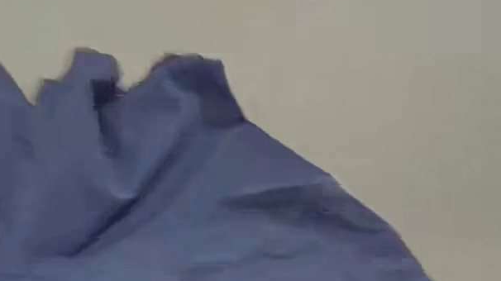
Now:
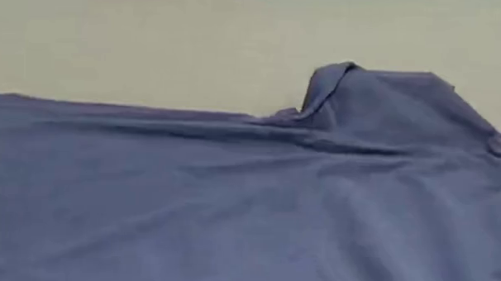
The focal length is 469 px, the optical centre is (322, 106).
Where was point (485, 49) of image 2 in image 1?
out of view
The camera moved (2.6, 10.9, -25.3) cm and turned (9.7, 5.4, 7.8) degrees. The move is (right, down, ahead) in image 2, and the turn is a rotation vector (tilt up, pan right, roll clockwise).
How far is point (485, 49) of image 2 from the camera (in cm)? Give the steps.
Match in image 1: out of view, so can't triangulate
Depth ≈ 70.2 cm
